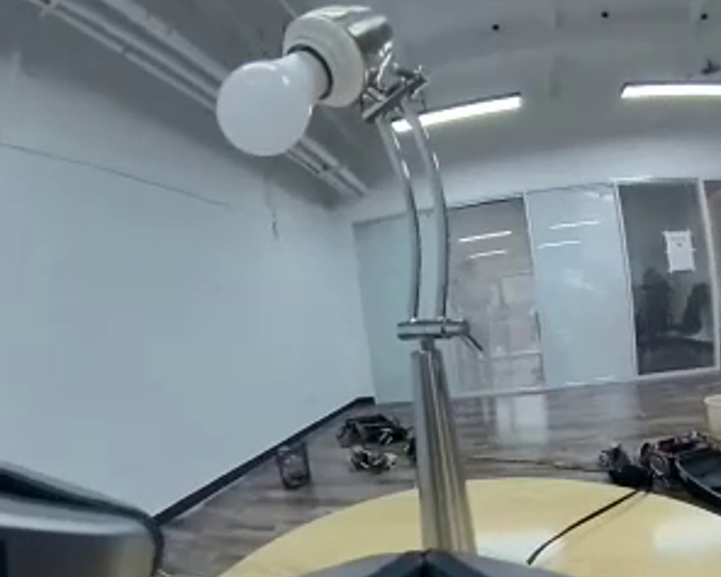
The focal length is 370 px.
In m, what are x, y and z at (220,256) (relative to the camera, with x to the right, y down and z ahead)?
(-1.167, -0.285, 3.099)

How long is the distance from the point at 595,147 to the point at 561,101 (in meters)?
0.751

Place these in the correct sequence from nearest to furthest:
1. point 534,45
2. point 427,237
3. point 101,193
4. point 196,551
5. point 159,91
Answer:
point 196,551, point 101,193, point 159,91, point 534,45, point 427,237

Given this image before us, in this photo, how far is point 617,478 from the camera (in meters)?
1.458

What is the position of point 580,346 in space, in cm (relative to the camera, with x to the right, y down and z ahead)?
(265.8, 62.4, 391.1)

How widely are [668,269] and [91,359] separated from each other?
5471 mm

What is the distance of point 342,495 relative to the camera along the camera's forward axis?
204.8cm

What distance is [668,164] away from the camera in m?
3.589

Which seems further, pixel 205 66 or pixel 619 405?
pixel 619 405

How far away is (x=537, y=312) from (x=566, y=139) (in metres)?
2.229

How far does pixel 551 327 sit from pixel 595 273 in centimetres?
85.0

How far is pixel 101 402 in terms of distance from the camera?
188.9 centimetres

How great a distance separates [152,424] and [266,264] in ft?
6.124

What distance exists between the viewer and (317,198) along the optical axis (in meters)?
4.759

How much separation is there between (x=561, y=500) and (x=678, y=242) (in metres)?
4.763

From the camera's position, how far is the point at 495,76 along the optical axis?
13.146ft

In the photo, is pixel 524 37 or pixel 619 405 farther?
pixel 524 37

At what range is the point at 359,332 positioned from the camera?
5119 mm

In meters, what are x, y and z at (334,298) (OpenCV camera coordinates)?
(-0.323, 0.117, 4.684)

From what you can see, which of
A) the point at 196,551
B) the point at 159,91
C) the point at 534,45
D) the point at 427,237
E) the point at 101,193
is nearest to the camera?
the point at 196,551

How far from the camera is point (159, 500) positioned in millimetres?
2019

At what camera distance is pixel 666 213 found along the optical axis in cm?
358.9

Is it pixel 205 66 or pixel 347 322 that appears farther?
pixel 347 322
